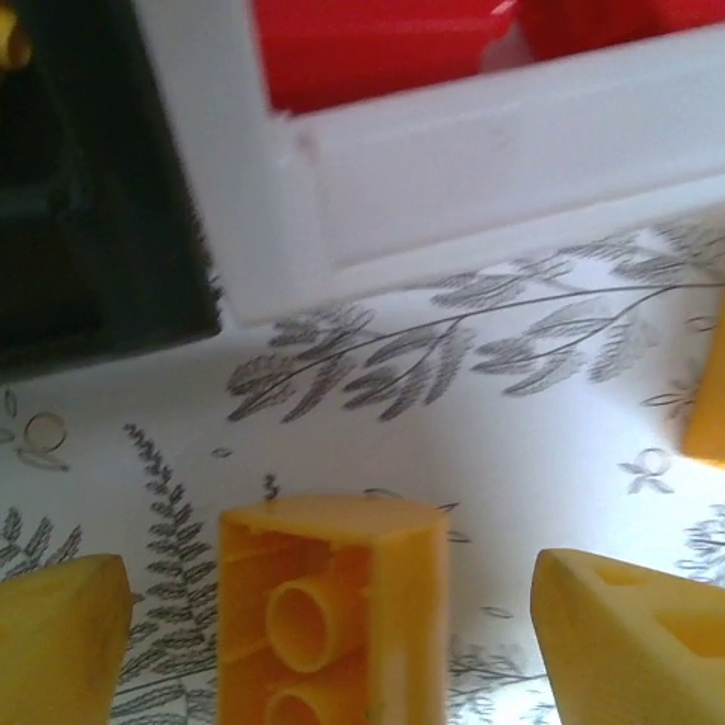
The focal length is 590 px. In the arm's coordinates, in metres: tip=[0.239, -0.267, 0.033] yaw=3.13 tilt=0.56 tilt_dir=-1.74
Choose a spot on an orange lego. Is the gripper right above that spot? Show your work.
Orange lego: at (333, 580)
Spot straight below the gripper: (330, 578)
Gap right in the picture ≈ 0.000 m
Gap up in the picture ≈ 0.002 m
Picture right, in the arm's axes = (cos(yaw), sin(yaw)) = (cos(3.13), sin(3.13)) = (-1.000, 0.012)
Picture up, in the arm's axes = (-sin(yaw), cos(yaw)) = (-0.012, -1.000)
Move = gap right × picture right + gap up × picture up = 0.000 × (-1.000, 0.012) + 0.002 × (-0.012, -1.000) = (0.000, -0.002) m
Goal = tip + move = (0.239, -0.267) + (0.000, -0.002) = (0.239, -0.269) m
Length of the move = √(0.000² + (-0.002)²) = 0.002 m
Lined up (within 0.02 m)? 0.002 < 0.02, so yes
